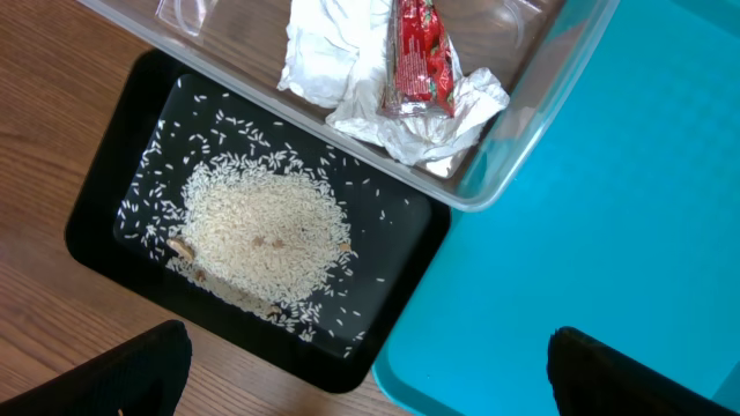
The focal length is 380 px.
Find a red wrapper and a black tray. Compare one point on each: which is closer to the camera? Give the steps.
Red wrapper: at (420, 84), depth ~ 26.3 cm
Black tray: at (109, 253), depth ~ 32.6 cm
Comparison: 26.3 < 32.6
Closer to the camera: red wrapper
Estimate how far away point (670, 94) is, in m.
0.302
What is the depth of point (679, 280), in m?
0.318
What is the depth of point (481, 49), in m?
0.306
